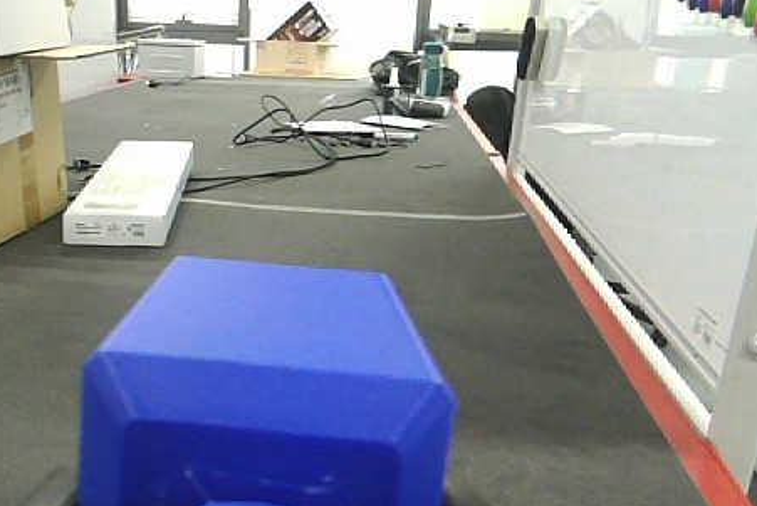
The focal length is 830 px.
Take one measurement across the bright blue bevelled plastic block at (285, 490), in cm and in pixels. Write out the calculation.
Physical size ≈ 4.5 cm
Edge pixels: (81, 473), (444, 504)
Size in the image = √((444 - 81)² + (504 - 473)²) = 364 px
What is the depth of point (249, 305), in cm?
12.8
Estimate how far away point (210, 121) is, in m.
2.270
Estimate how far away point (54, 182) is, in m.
1.263
